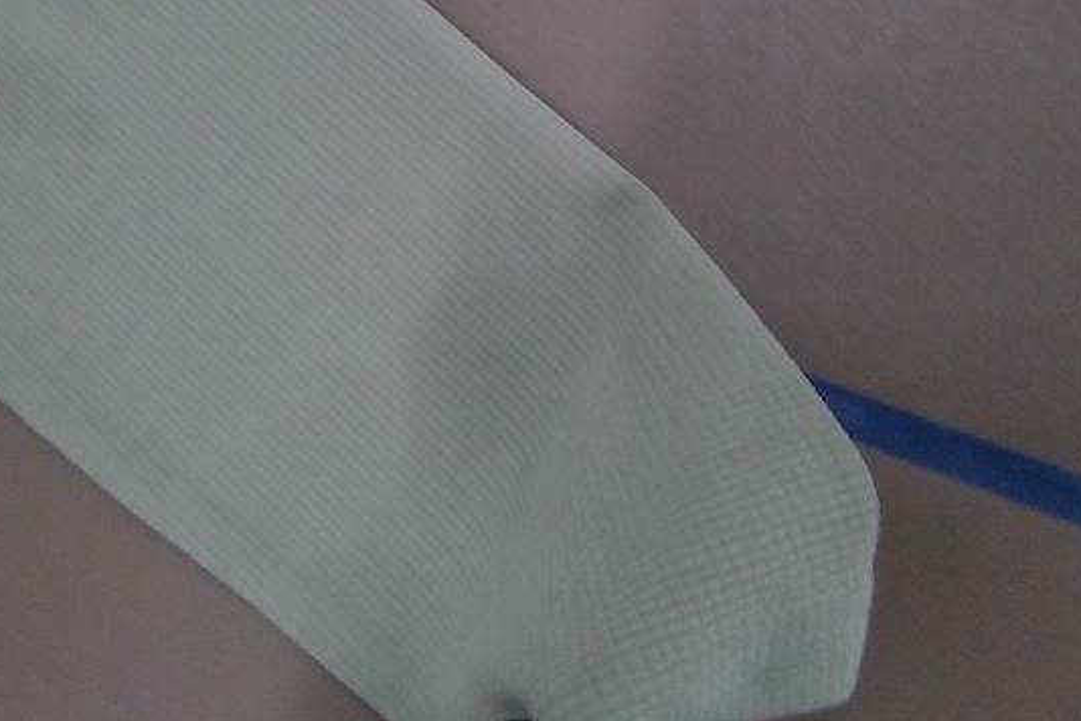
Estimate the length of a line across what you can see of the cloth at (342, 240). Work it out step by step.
Physical size ≈ 13.7 cm
Edge pixels: (122, 501), (492, 63)
Size in the image = √((492 - 122)² + (501 - 63)²) = 573 px
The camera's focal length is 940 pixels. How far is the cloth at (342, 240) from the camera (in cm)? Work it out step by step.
Distance = focal length · physical size / size in the image = 940 · 13.7 / 573 = 22.5 cm
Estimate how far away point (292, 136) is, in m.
0.224
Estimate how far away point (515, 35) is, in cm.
21.9
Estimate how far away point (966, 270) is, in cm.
20.0
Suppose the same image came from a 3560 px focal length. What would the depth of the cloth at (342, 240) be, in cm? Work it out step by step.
Distance = focal length · physical size / size in the image = 3560 · 13.7 / 573 = 85.1 cm
